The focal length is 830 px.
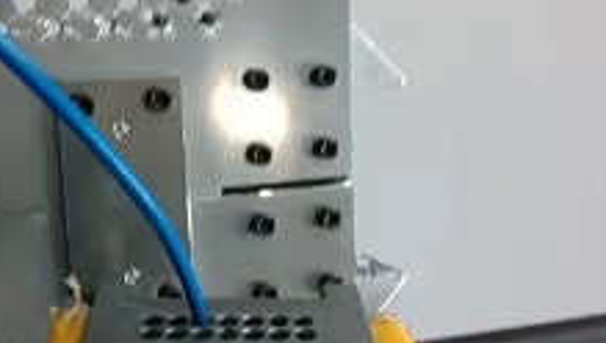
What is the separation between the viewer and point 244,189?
350 mm

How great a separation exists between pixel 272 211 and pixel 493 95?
134mm

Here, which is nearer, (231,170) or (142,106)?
(142,106)

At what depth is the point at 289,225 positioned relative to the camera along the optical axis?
0.357m

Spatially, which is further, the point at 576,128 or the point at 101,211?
the point at 576,128

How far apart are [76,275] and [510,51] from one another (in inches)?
9.19

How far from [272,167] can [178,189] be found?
0.141 ft

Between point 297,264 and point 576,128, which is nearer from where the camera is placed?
point 297,264

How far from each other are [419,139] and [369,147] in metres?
0.025

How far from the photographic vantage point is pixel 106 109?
1.048 ft

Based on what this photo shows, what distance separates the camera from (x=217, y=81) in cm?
34.0

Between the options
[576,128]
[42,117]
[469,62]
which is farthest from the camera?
[576,128]

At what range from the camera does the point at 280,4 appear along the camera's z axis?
34.5cm

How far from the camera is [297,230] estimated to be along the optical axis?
0.358 metres

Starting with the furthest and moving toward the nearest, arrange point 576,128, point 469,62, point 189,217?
1. point 576,128
2. point 469,62
3. point 189,217

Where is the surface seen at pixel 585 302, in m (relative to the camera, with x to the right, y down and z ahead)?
(0.150, 0.071, 0.463)

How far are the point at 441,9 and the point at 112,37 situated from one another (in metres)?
0.160

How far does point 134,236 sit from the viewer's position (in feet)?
1.080

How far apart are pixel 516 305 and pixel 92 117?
25.0 cm

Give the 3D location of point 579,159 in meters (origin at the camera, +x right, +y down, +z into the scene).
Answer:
(0.140, -0.006, 0.443)

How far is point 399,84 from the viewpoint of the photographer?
0.390m

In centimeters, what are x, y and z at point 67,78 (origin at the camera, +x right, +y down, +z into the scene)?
(-9.1, -3.6, 31.8)

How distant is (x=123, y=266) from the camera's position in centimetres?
32.9
